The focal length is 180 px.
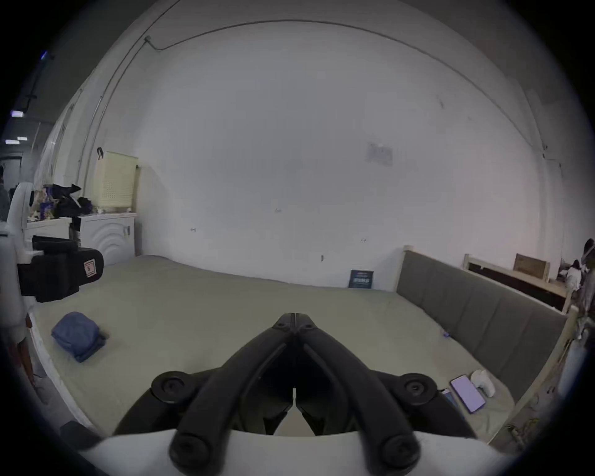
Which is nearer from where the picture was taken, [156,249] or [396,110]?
[396,110]

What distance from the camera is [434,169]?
1.06 m

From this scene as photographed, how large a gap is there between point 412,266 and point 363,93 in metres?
1.34

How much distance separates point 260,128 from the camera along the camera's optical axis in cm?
107.6

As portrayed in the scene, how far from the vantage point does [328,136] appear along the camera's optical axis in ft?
3.54

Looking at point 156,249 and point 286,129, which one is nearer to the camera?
point 286,129

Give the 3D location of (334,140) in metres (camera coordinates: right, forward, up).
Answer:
(0.256, 1.081, 0.678)

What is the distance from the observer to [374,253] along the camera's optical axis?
1.16 m

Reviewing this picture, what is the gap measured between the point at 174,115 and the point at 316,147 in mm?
1309

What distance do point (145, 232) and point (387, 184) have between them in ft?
6.58

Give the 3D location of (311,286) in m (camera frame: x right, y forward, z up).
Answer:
(0.094, 1.118, -0.313)

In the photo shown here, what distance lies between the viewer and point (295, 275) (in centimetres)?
118.2

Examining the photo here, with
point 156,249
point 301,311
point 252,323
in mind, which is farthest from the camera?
point 156,249

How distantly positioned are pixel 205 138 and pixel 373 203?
1333 millimetres

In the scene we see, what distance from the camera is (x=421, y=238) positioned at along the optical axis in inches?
44.46

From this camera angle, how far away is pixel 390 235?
1143mm

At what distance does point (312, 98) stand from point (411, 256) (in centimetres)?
131.9

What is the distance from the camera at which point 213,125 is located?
107.1cm

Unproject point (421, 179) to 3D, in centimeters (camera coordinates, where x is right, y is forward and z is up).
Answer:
(94.4, 108.2, 44.6)

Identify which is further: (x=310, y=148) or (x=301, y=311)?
(x=310, y=148)

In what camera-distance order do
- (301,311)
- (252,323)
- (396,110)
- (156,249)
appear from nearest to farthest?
(252,323), (301,311), (396,110), (156,249)

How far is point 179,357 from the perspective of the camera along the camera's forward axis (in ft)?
1.19

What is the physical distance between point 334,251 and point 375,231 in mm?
326
